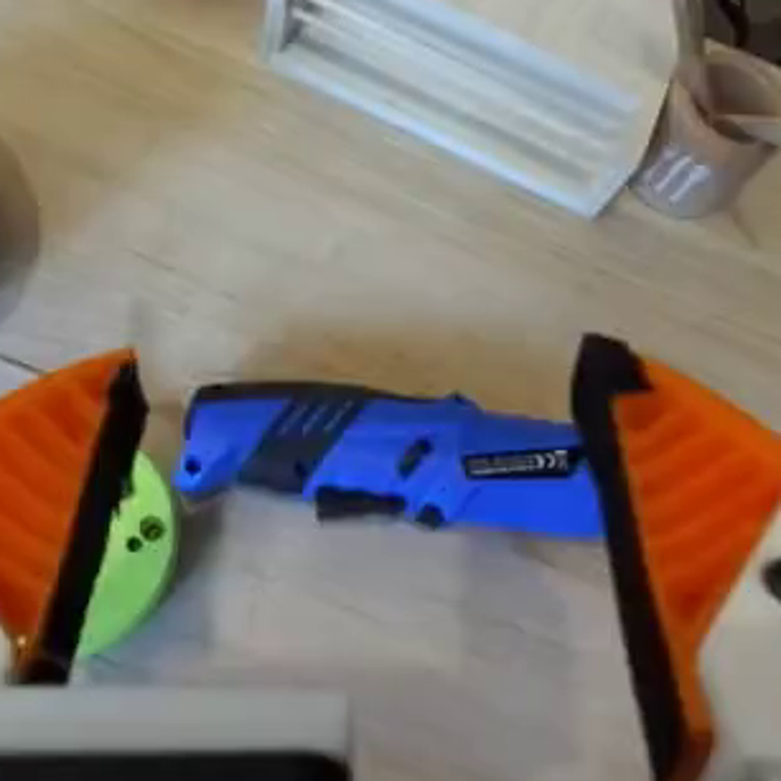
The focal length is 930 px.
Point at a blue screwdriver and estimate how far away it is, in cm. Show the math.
Pixel: (387, 454)
Endpoints: (388, 517), (397, 398)
Size in the image = sqrt((397 - 388)**2 + (517 - 398)**2) = 119 px
Physical size ~ 4.8 cm
Depth = focal length * physical size / size in the image = 930 * 4.8 / 119 = 37.5 cm
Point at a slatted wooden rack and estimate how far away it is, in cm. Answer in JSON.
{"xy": [487, 57], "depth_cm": 44.5}
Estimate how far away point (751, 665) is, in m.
0.11
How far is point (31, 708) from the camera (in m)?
0.10
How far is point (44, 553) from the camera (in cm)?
12.8
